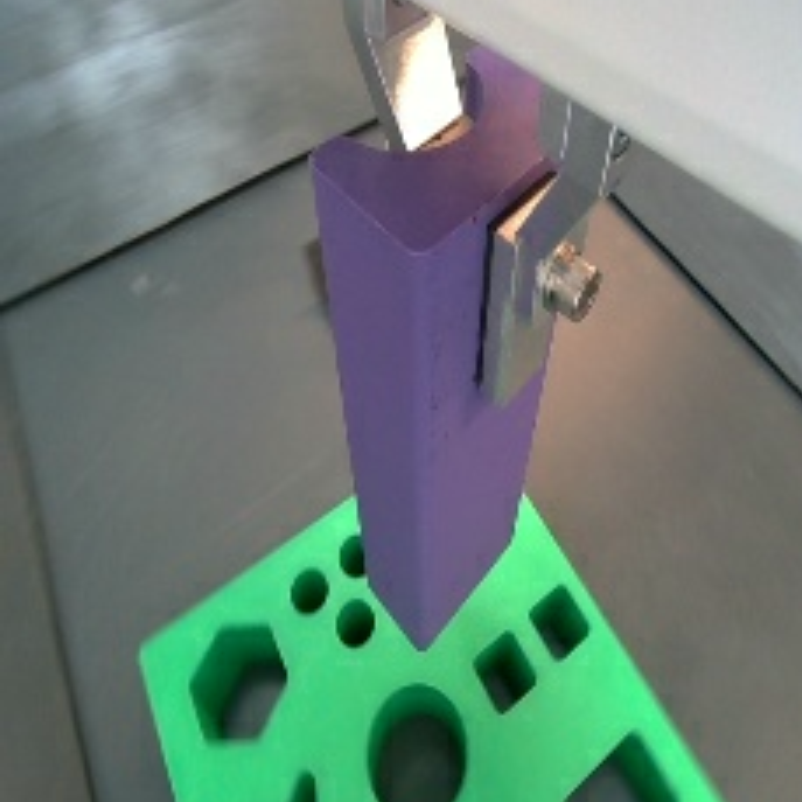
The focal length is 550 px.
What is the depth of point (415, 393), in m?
0.13
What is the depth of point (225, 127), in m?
0.53
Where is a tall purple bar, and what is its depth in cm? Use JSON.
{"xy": [429, 379], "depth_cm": 13.0}
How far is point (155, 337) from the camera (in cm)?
46.8
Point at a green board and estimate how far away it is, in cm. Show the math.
Pixel: (530, 747)
Edges: (148, 693), (649, 693)
Apparent span = 649 − 148 = 501 px
Physical span ≈ 27.1 cm
Distance = focal length × physical span ÷ apparent span = 550 × 27.1 ÷ 501 = 29.8 cm
